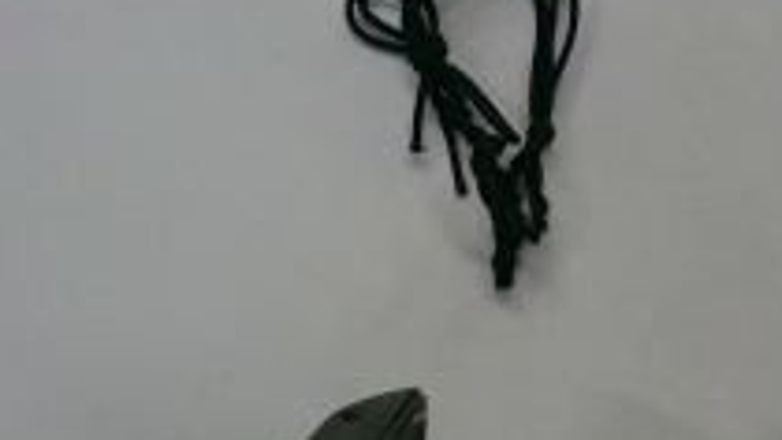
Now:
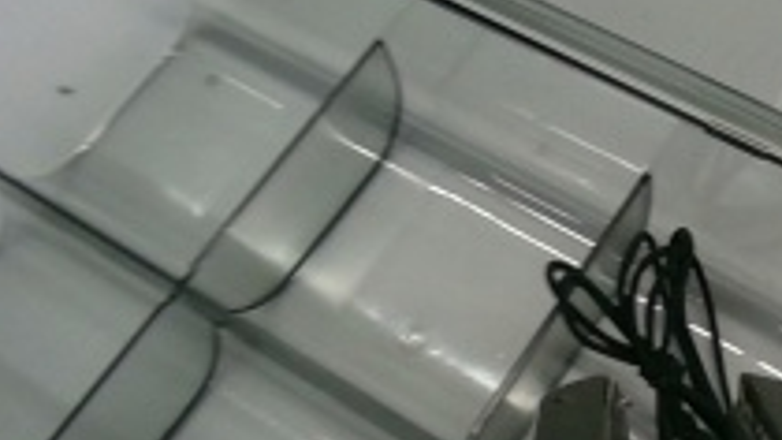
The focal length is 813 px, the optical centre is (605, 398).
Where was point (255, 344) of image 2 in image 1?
out of view
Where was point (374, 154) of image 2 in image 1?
out of view
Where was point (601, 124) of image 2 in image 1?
out of view
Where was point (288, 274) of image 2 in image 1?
out of view
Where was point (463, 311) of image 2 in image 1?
out of view
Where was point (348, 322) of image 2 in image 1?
out of view
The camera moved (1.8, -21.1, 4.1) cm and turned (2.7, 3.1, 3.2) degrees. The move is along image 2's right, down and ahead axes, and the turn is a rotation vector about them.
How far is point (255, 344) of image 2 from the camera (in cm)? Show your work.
Same point in image 1: out of view, so can't triangulate
Estimated depth: about 15.7 cm
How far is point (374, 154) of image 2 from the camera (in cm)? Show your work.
Same point in image 1: out of view, so can't triangulate
Estimated depth: about 16.7 cm
